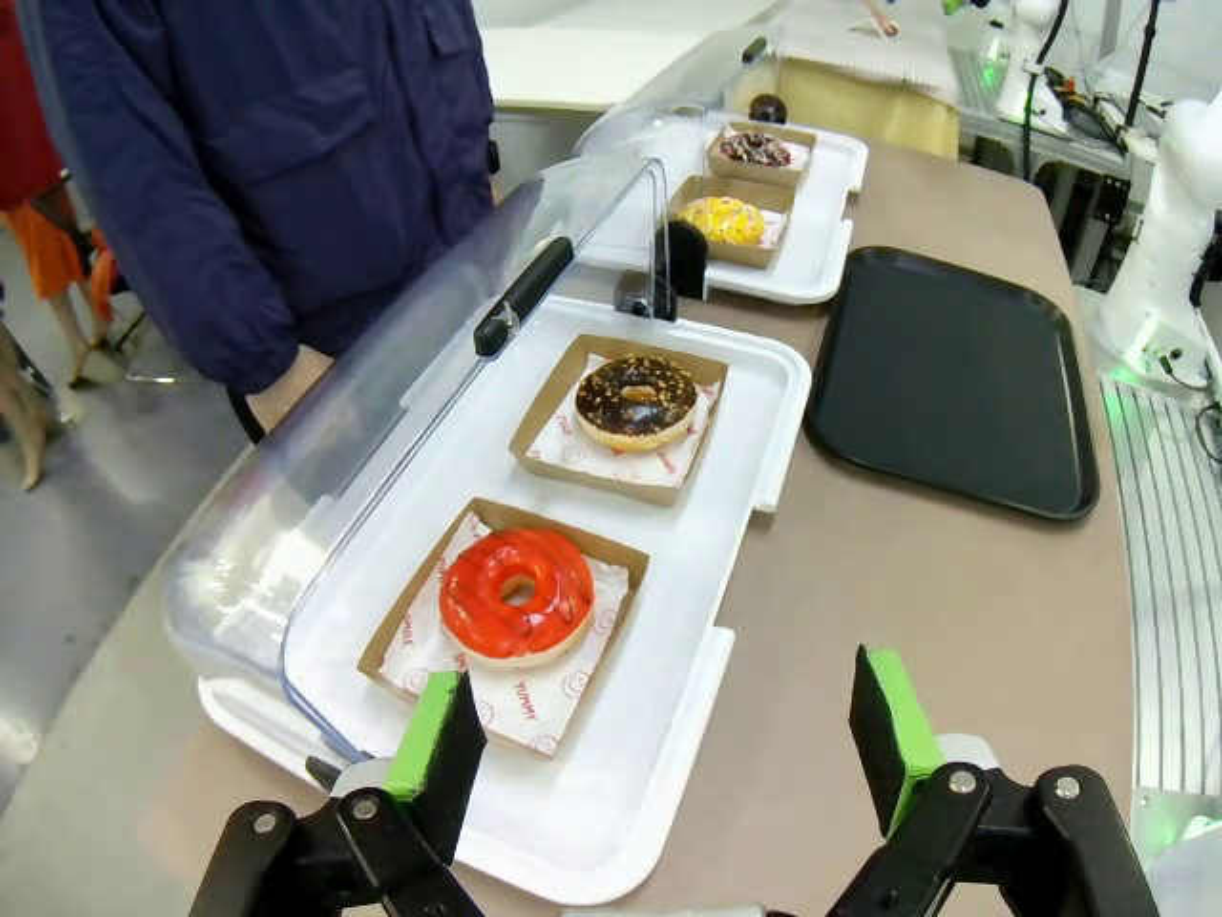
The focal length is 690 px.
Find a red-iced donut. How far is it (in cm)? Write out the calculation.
Location: (524, 635)
Edges: (442, 597), (592, 597)
Size in the image = 592 - 442 = 150 px
Real size ~ 9.2 cm
Distance = focal length * real size / size in the image = 690 * 9.2 / 150 = 42.3 cm
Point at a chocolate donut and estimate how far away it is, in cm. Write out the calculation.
Location: (638, 400)
Edges: (575, 403), (695, 403)
Size in the image = 695 - 575 = 120 px
Real size ~ 9.4 cm
Distance = focal length * real size / size in the image = 690 * 9.4 / 120 = 54.0 cm
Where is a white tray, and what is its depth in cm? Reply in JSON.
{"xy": [569, 826], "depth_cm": 34.9}
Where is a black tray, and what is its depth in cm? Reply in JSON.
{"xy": [948, 381], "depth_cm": 58.4}
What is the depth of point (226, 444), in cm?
174.8
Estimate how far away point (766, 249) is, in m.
0.676
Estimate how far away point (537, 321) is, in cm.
63.0
